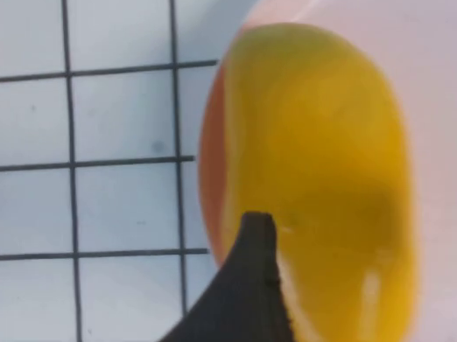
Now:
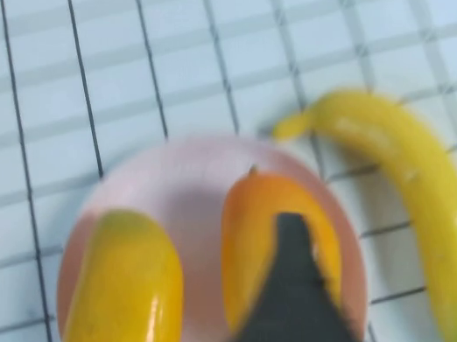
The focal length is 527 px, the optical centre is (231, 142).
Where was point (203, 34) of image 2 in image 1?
out of view
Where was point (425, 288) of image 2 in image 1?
out of view
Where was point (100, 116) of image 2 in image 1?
out of view
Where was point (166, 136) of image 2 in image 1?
out of view
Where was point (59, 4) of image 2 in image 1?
out of view
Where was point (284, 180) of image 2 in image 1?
out of view
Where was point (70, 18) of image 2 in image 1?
out of view
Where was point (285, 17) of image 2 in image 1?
out of view
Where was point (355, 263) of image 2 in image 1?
out of view
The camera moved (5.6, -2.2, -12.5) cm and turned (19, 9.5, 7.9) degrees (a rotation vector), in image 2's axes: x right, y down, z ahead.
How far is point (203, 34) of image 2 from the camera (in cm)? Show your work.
In image 1: out of view, so can't triangulate
Depth by eye ~ 39.1 cm
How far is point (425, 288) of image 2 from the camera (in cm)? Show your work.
In image 1: out of view, so can't triangulate
Depth by eye ~ 33.2 cm
